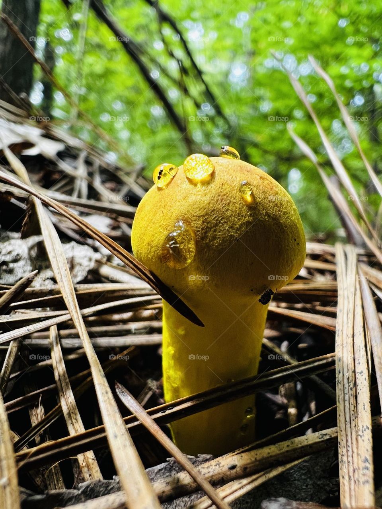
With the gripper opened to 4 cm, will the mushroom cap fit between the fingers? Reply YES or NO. YES.
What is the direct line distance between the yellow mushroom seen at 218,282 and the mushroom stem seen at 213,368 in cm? 1.5
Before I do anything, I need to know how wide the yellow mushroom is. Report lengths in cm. 2.0
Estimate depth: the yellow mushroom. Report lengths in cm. 4.5
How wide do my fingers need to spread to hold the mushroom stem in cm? 1.4
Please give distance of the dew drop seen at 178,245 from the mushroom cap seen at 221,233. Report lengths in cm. 0.6
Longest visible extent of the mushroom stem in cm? 2.3
